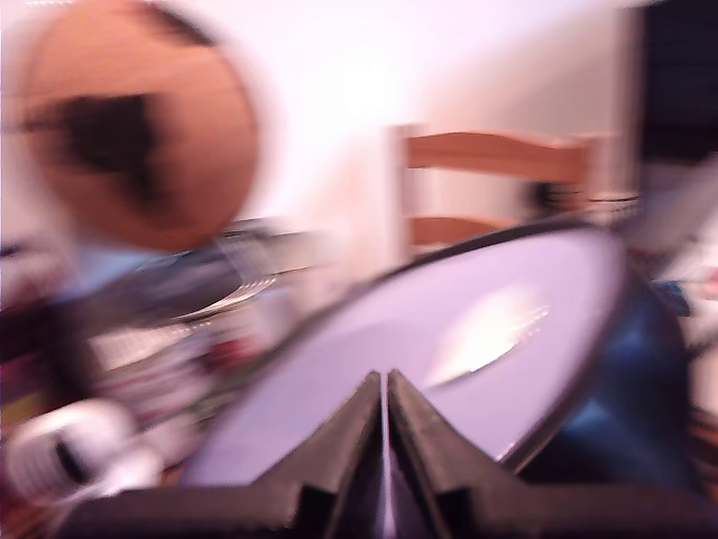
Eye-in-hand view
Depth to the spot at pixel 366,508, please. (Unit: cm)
10 centimetres
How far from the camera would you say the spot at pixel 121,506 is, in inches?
2 inches
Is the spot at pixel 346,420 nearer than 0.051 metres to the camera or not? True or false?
false
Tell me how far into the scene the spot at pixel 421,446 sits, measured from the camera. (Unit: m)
0.09 metres
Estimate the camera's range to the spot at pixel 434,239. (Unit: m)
0.77 metres
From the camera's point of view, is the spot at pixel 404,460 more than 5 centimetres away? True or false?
true
